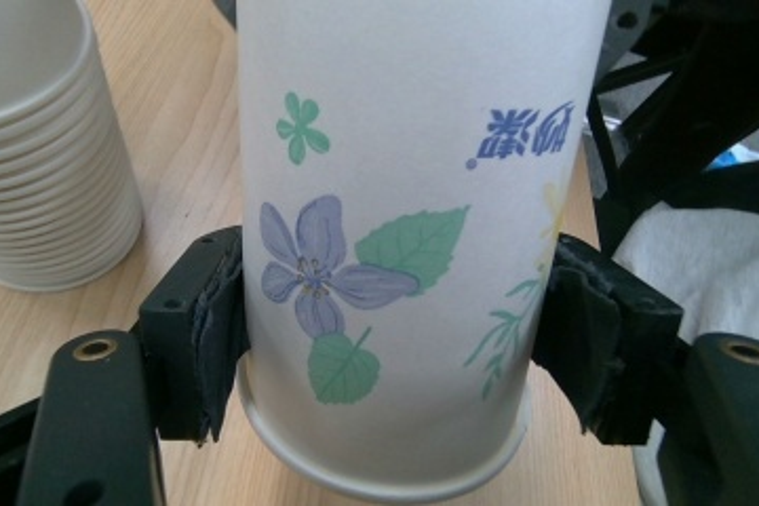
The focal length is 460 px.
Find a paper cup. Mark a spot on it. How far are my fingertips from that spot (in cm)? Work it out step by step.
Where the fingertips would meet: at (377, 261), depth ≈ 11.2 cm
Paper cup: at (414, 98), depth ≈ 5.6 cm
Ahead = object depth − fingertip depth = 5.6 − 11.2 = -5.6 cm
Right of the fingertips ≈ 0.0 cm
Down from the fingertips ≈ -2.1 cm
Straight-line distance = √(ahead² + right² + down²) = √((-5.6)² + 0.0² + (-2.1)²) = 6.0 cm
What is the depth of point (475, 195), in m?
0.061
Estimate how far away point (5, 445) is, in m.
0.062
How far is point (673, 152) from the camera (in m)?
0.340
